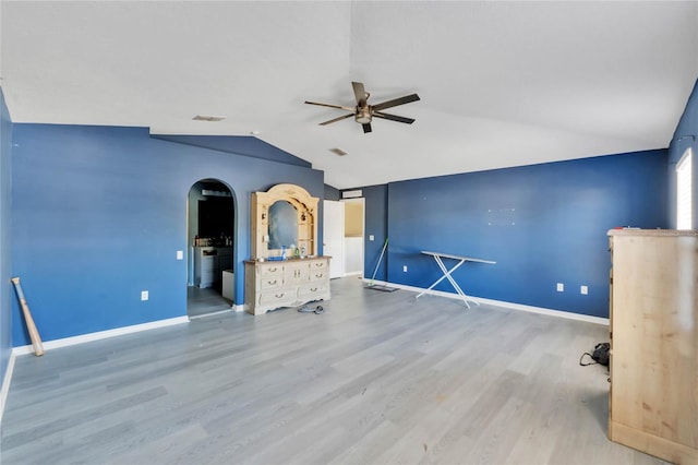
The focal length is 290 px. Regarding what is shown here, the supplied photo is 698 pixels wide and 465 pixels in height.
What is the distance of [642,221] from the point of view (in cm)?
372

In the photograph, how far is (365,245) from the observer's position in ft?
23.4

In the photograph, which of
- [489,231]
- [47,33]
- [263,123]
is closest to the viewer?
[47,33]

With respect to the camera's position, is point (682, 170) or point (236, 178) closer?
point (682, 170)

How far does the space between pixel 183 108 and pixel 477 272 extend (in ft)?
16.1

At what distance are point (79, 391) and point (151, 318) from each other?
150 centimetres

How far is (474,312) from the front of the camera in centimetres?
448

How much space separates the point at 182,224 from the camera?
3.99 metres

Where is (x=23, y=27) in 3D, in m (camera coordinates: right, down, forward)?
(-1.75, -1.10, 1.58)

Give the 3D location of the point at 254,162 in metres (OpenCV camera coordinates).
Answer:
(-1.54, -1.15, 4.80)

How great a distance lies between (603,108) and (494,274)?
118 inches

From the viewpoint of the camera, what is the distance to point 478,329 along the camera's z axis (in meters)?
3.76

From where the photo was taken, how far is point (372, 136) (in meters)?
4.35

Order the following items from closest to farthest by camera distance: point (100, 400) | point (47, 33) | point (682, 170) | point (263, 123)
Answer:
1. point (47, 33)
2. point (100, 400)
3. point (682, 170)
4. point (263, 123)

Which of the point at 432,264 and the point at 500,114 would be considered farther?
the point at 432,264

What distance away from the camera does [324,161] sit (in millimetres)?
5559

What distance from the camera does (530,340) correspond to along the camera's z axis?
341 centimetres

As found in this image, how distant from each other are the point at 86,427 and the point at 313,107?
11.2 feet

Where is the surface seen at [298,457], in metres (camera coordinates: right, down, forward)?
(-0.28, 1.26, 1.64)

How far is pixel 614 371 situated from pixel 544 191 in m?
3.26

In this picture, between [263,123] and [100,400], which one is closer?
[100,400]

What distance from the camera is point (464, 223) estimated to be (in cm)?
530

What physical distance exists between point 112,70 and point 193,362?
8.22 feet
